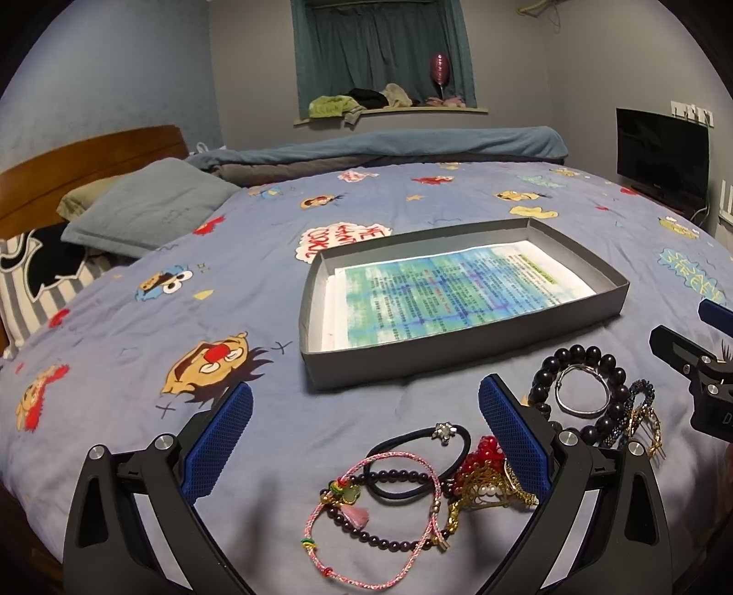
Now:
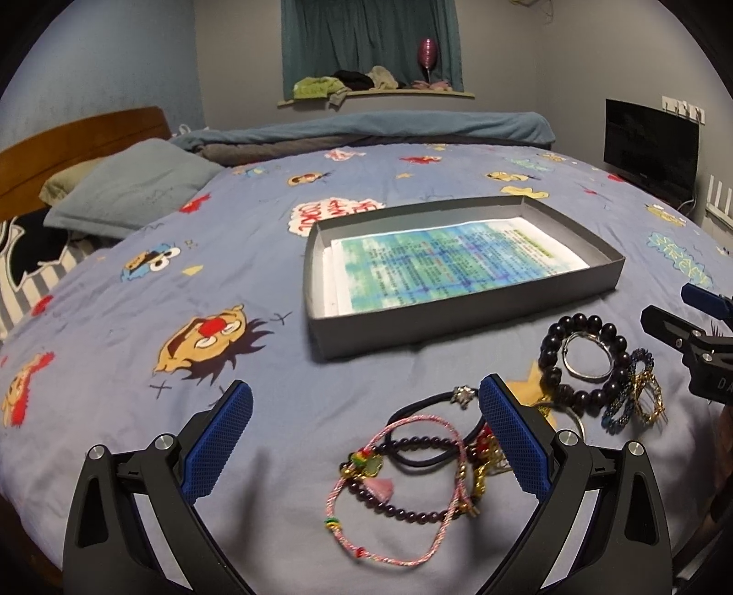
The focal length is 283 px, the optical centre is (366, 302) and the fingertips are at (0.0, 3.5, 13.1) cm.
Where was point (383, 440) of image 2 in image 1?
[362, 472]
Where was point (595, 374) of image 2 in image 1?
[589, 409]
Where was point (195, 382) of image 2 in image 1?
[197, 406]
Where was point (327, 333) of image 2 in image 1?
[319, 367]
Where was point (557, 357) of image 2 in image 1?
[549, 392]
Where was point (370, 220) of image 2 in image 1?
[375, 248]
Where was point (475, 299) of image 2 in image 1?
[470, 333]
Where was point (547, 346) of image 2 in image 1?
[538, 381]
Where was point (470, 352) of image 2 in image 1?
[460, 387]
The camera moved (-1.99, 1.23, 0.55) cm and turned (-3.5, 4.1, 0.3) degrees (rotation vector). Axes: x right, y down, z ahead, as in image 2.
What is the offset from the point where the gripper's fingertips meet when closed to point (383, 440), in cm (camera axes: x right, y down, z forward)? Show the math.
Match in image 1: (362, 472)
Lens distortion: large, but it has little effect on this depth
Without the rotation = (362, 472) rotated by (3.5, -4.1, -0.3) degrees = (343, 450)
Shift in x = 343 - 383 = -40 px
Pixels from centre = 343 - 366 = -23 px
Depth = (focal length · move right - pixels from centre · move ahead) / shift = (283 · (-1.99) - (-23) · 0.55) / (-40) = (-563.17 - (-12.65)) / (-40) = -550.52 / (-40) = 13.8 cm
Right of the camera ≈ 0.9 cm
Down from the camera ≈ 7.4 cm
Offset = (right, down, depth) - fingertips = (0.9, 7.4, 13.8) - (0.0, 3.5, 13.1) = (0.9, 3.9, 0.7) cm
Would closing now pinch that exact spot? no
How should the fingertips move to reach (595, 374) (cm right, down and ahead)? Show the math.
Match in image 1: (589, 409)
Lens distortion: too large to triangulate
Estimated depth ≈ 14.7 cm
Right of the camera ≈ 16.3 cm
Down from the camera ≈ 5.1 cm
Offset = (right, down, depth) - fingertips = (16.3, 5.1, 14.7) - (0.0, 3.5, 13.1) = (16.3, 1.6, 1.6) cm
Would closing now pinch that exact spot? no
